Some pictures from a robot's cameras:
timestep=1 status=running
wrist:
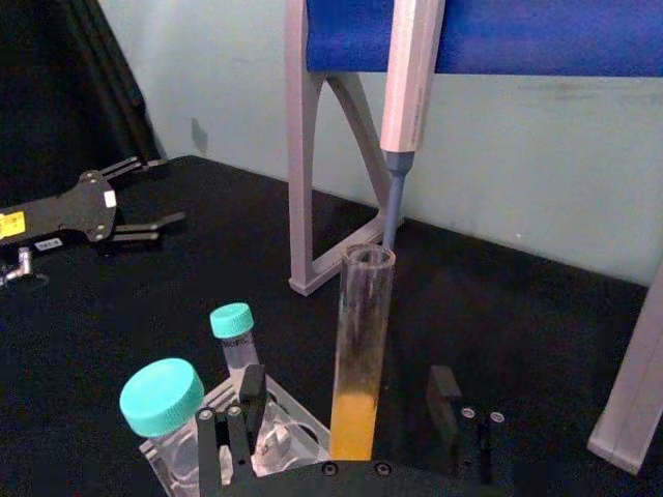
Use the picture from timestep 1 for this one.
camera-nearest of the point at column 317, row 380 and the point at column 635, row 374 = the point at column 635, row 374
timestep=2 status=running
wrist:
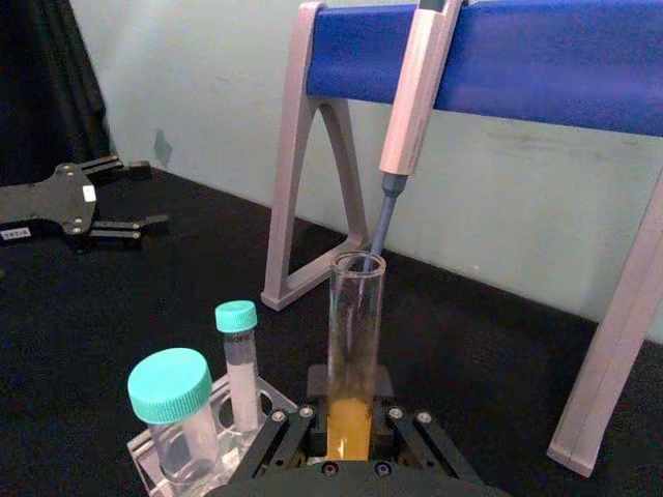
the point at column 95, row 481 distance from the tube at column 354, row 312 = 24.6 centimetres
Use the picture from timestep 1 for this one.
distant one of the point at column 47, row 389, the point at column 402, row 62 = the point at column 47, row 389
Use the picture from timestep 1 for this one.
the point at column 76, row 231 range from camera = 33.6 centimetres
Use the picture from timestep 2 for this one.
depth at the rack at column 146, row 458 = 20.4 centimetres
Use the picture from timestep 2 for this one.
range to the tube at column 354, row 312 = 12.3 centimetres
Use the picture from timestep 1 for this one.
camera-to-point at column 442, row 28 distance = 23.7 centimetres
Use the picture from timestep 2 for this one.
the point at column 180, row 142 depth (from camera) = 74.2 centimetres
